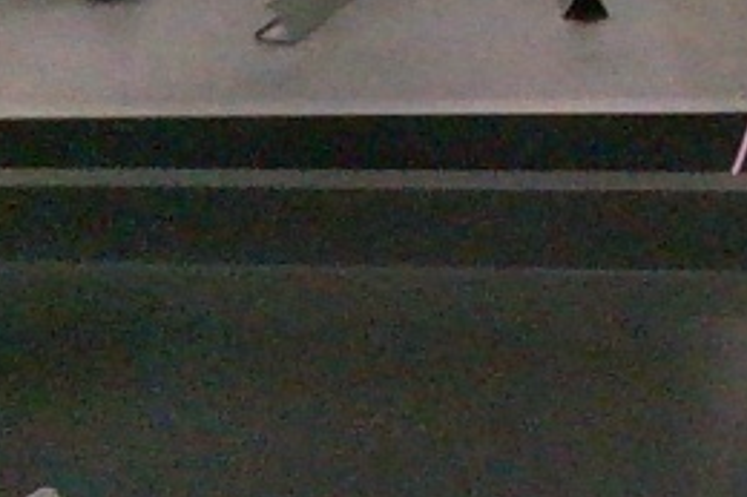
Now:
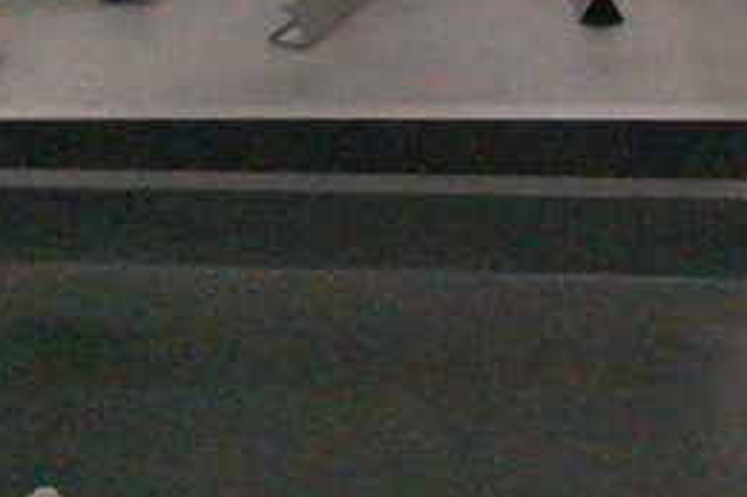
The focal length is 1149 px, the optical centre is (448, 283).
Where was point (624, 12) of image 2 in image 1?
[609, 6]
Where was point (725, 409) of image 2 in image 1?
[709, 402]
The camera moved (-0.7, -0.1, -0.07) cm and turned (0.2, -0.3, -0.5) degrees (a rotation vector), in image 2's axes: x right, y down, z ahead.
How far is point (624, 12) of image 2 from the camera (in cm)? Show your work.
Same point in image 1: (609, 6)
Lens distortion: small
Without the rotation = (609, 6) rotated by (-0.2, 0.3, 0.5) degrees = (617, 11)
Parallax in x = 617 - 624 = -7 px, too small to triangulate
Estimated depth ≈ 127.2 cm
